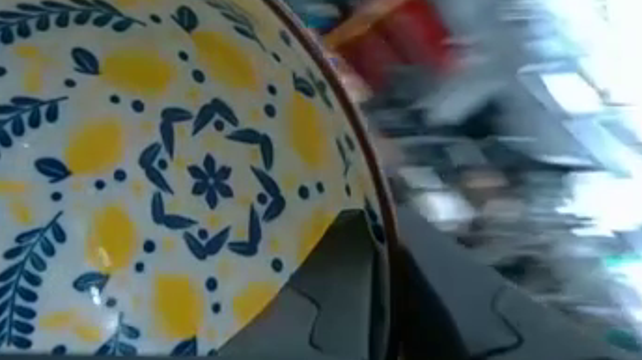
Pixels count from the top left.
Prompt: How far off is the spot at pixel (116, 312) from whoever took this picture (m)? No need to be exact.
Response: 0.16 metres

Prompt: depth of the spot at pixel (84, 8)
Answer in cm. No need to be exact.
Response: 13 centimetres

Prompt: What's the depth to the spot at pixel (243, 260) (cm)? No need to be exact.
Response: 15 centimetres

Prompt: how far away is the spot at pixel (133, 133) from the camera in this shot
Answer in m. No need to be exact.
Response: 0.15 metres

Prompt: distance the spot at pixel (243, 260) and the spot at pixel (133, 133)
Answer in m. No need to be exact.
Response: 0.04 metres

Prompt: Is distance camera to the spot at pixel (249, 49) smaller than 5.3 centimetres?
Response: No

